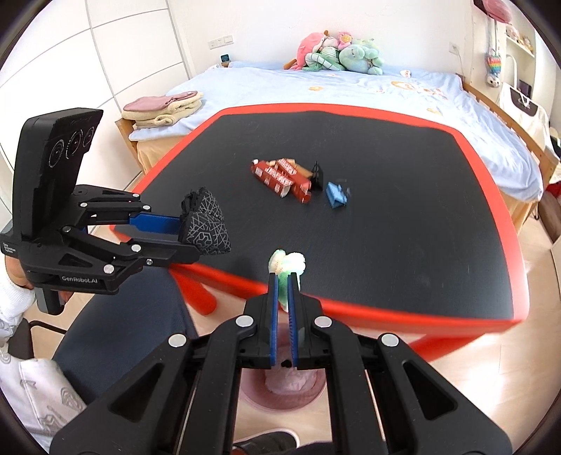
Operator: I want to know how far the bed at (351, 88) is from the camera. Roughly is fine.
Robot: About 793 mm.
Operator: What is the distance between the camera and pixel (390, 156)? Roughly is fine.
Robot: About 325 mm.
Operator: Camera-to-bin at (252, 396) range? Roughly is fine.
Robot: About 367 mm.
Operator: How far would I have to move to get from the bin at (252, 396) to the small green-and-cream crumpled scrap at (288, 264) in a straight line? Roughly is fine.
Robot: About 432 mm.
Operator: Is it more than 90 mm from the camera to the small green-and-cream crumpled scrap at (288, 264)? Write 1 for yes and 0 for no.
Robot: 1
Operator: What's the range from the camera to pixel (330, 134)? Roughly is fine.
Robot: About 395 mm.
Operator: Estimate the true distance between the bed at (351, 88) and pixel (390, 156). Roughly is fine.
Robot: About 703 mm.
